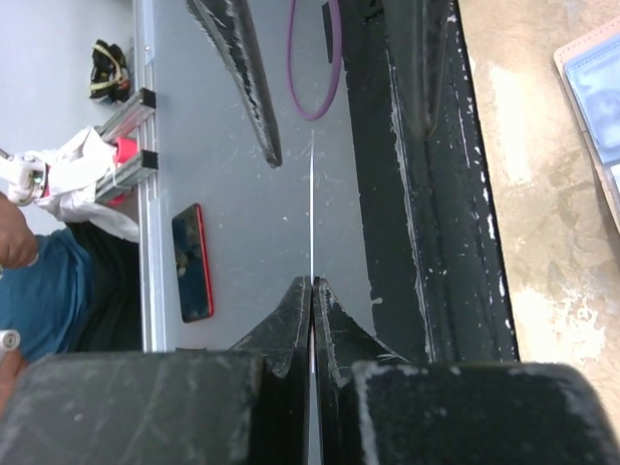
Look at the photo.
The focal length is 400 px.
- Estimate the distance that separates point 386,284 and point 529,168. Give it in cm. Roughly is fine.
- about 14 cm
- how far between point 13,48 and point 375,244
Give it in cm. Roughly is fine.
- about 252 cm
- What's the as-the-crow-flies distance from point 368,318 to point 361,176 (cm)? Roughly is fine.
- about 13 cm
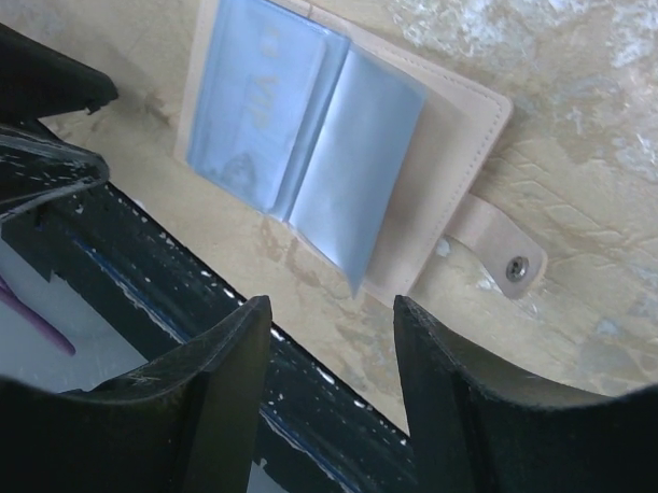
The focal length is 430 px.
- Estimate the distance that separates point 95,208 and point 320,391. Give it in cm. Roughly is fine.
- about 20 cm
- how far between point 529,385 and point 181,104
Give it in cm. Roughly is fine.
- about 23 cm
- What's the as-the-crow-flies distance from point 365,210 to point 109,286 (cm)? Roughly is fine.
- about 24 cm
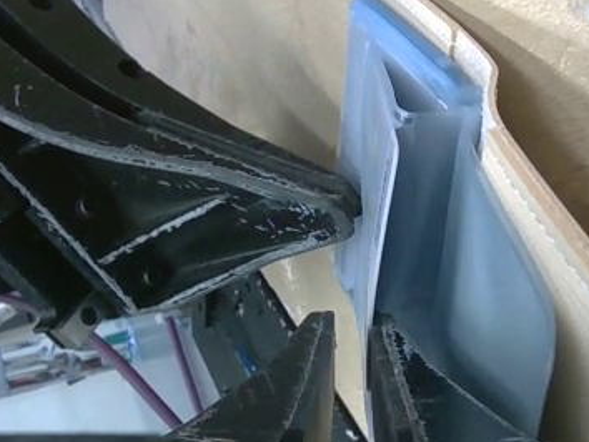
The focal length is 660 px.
- Estimate the distance that separates point 188,211 and point 285,236. Give it in cm. Roughly is fine.
- about 3 cm
- how far between point 275,389 and point 453,220
Give it in cm. Roughly is fine.
- about 6 cm
- What's the as-the-crow-flies distance from point 240,110 to point 458,130 (cm)? Roughly is fine.
- about 18 cm
